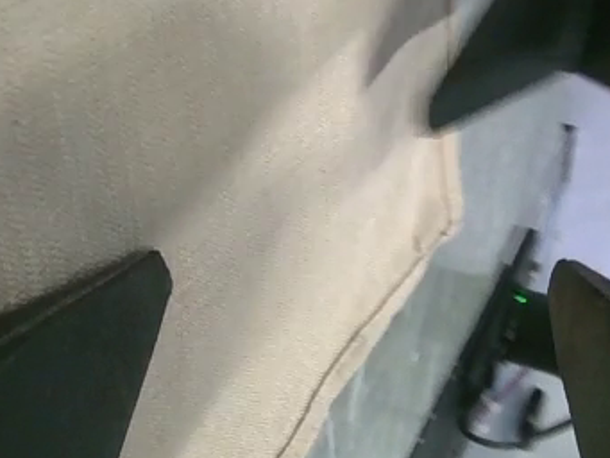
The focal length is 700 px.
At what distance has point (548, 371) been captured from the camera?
1.802 feet

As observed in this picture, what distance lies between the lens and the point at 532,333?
544 mm

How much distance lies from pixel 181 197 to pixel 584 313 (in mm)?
89

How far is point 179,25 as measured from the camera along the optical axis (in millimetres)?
146

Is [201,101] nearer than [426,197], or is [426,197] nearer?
[201,101]

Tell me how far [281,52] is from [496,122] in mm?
275

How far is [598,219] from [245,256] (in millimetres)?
714

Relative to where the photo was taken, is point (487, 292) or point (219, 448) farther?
point (487, 292)

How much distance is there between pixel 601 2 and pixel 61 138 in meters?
0.187

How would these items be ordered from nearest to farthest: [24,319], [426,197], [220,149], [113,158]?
1. [24,319]
2. [113,158]
3. [220,149]
4. [426,197]

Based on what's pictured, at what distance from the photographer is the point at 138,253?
0.151 metres

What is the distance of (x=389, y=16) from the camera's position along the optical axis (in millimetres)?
239

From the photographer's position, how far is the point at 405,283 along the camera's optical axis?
321 mm

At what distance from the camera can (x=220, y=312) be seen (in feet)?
0.615

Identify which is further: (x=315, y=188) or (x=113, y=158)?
(x=315, y=188)

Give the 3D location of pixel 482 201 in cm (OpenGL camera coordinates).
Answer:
(11.3, 1.8, -43.8)

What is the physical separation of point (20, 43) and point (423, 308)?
28.3cm

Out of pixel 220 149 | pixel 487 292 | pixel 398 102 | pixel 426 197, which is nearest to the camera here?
pixel 220 149

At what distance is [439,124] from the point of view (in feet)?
0.691

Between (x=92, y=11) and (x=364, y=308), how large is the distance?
7.28 inches

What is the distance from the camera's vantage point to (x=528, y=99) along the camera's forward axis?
1.643 feet

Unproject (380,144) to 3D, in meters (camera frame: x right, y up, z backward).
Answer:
(0.028, 0.032, -0.259)

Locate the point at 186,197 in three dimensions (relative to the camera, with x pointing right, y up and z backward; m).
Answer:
(-0.027, 0.007, -0.163)
